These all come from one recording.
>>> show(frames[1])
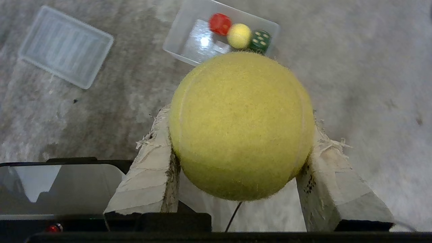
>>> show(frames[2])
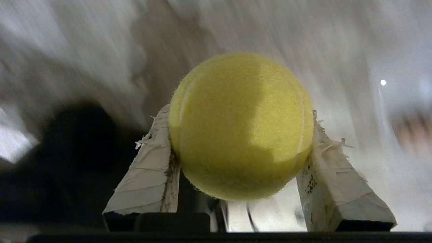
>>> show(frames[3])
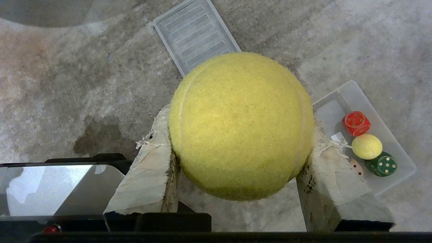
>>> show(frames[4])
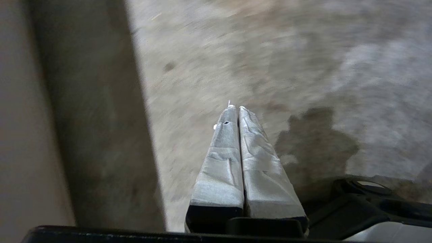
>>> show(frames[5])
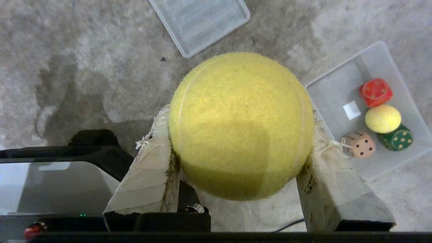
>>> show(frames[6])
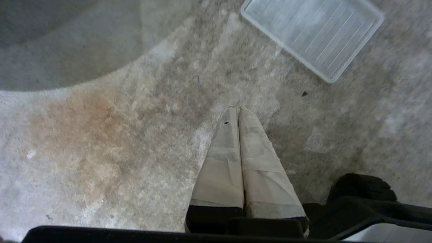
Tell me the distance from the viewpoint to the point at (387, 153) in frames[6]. 20.9 inches.
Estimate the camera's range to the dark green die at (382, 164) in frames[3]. 21.2 inches.
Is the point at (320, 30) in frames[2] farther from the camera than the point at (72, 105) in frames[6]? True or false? False.
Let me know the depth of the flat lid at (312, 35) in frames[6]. 19.3 inches.
